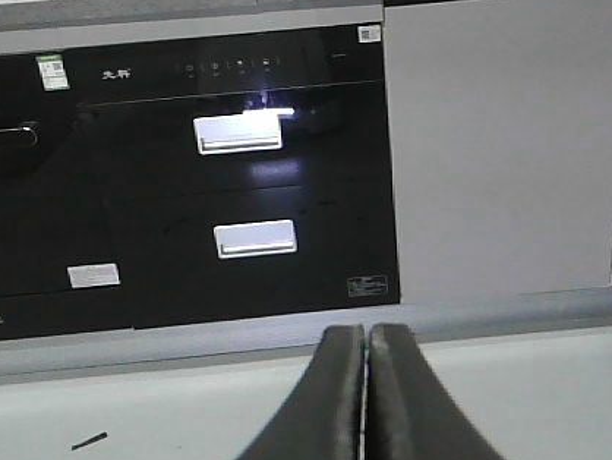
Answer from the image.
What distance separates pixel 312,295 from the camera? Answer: Somewhere near 1.63 m.
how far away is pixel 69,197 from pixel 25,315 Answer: Around 0.31 m, point to point.
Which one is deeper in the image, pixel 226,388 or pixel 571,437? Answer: Pixel 226,388.
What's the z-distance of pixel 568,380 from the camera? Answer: I'd estimate 1.50 m.
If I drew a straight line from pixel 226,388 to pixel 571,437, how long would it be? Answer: They're about 0.71 m apart.
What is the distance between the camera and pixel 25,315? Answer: About 1.66 m.
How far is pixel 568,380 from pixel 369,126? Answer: About 0.66 m apart.
